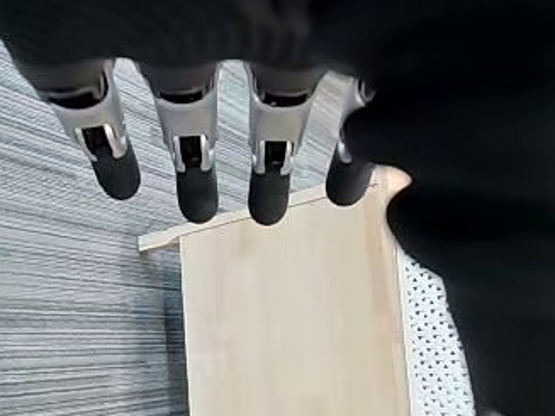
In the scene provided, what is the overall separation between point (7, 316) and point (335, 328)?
1.328 feet

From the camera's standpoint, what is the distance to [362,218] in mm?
627

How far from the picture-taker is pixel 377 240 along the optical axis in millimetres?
611

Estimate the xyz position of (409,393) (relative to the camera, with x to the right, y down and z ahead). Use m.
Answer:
(0.143, 0.201, 0.564)

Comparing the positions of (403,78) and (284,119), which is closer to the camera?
(403,78)

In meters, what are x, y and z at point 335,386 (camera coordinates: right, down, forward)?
(0.068, 0.212, 0.612)

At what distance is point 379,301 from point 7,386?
459mm

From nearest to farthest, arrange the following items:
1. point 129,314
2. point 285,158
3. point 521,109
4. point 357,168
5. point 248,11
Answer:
point 521,109, point 248,11, point 357,168, point 285,158, point 129,314

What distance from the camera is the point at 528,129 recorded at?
0.050 meters

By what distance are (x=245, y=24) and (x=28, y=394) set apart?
2.253 ft

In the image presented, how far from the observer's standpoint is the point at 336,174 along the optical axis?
0.494 feet

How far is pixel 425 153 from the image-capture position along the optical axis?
0.058 meters

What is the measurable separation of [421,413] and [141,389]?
16.81 inches

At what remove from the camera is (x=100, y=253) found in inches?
30.08

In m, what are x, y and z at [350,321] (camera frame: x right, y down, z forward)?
(0.085, 0.134, 0.615)

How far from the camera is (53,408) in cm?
65.0

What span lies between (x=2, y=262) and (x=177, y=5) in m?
0.665

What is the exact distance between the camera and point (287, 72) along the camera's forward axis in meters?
0.103

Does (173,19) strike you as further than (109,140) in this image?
No

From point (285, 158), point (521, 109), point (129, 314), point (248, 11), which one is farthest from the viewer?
point (129, 314)

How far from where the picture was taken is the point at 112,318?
757 millimetres

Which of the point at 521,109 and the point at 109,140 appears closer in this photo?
the point at 521,109
